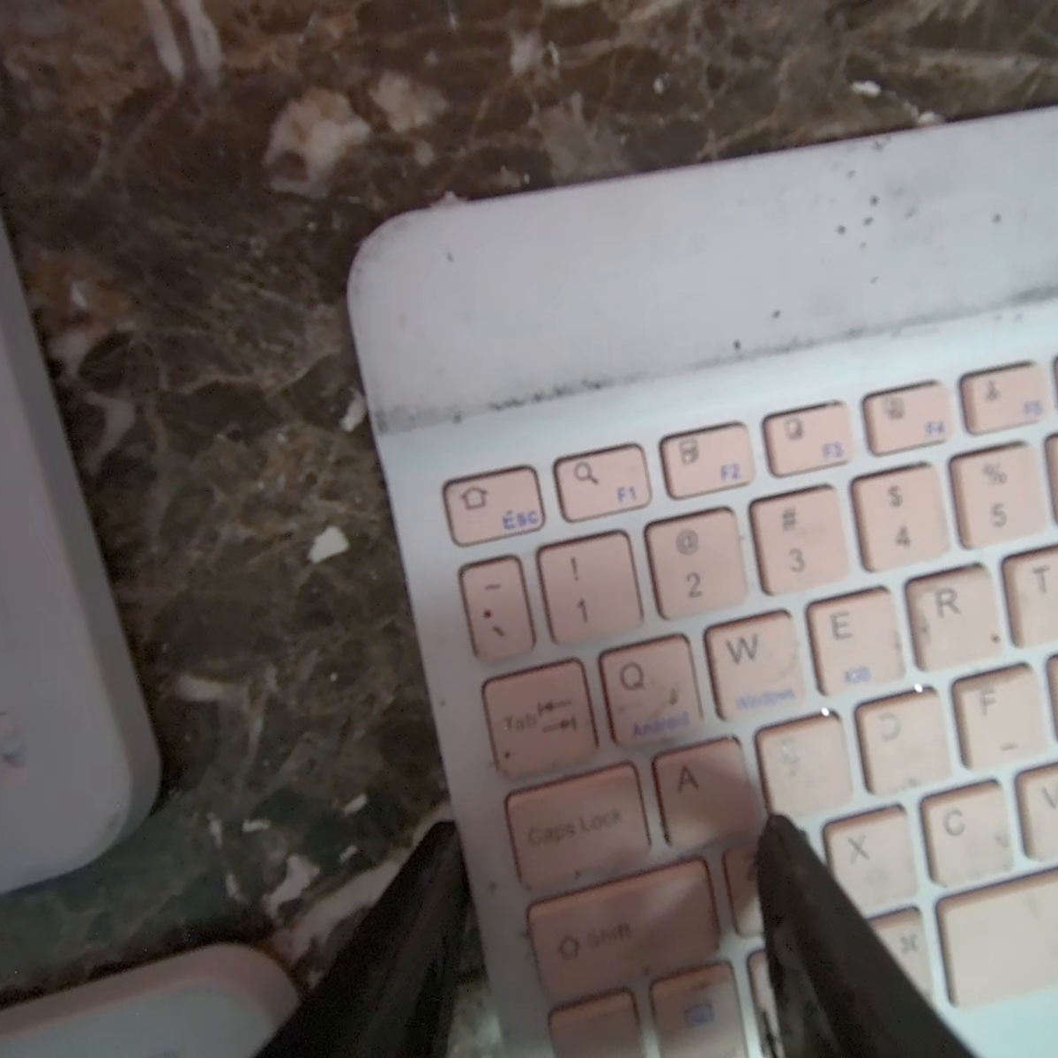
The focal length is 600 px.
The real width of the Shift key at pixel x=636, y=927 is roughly 1.4 centimetres.
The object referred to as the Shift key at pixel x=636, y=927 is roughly 2.8 centimetres long.
